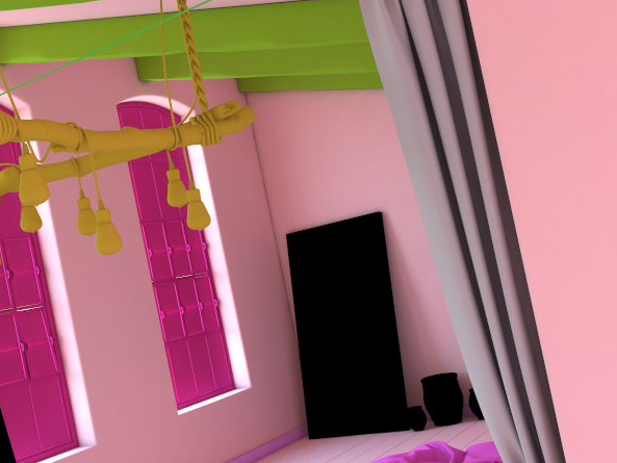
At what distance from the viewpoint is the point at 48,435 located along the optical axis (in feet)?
23.5

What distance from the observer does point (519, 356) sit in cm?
287

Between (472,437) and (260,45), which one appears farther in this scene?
(472,437)

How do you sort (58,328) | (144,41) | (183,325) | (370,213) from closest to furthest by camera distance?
(144,41), (58,328), (183,325), (370,213)

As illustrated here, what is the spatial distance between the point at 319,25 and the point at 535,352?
126 inches

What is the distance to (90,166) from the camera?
4.20m

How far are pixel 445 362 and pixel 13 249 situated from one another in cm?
449

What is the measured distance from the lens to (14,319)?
7088mm

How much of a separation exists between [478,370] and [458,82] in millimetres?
923

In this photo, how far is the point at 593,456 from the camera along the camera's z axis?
2758 mm

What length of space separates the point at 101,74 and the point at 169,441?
11.0 feet

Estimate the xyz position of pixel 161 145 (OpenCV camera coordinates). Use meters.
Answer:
(-0.61, -0.36, 3.81)

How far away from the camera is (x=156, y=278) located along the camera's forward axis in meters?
8.69

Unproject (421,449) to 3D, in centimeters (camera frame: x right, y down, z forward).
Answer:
(72, 139, 591)

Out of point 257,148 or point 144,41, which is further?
point 257,148

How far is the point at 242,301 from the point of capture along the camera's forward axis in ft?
31.2

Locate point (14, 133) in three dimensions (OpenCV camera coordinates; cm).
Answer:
(-98, -33, 303)

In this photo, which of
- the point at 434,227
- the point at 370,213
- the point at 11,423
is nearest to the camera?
the point at 434,227

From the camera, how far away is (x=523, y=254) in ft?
9.26

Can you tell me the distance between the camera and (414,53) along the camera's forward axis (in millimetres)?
3154

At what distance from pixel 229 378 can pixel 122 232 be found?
85.0 inches

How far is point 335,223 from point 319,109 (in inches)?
48.2

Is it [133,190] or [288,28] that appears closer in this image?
[288,28]
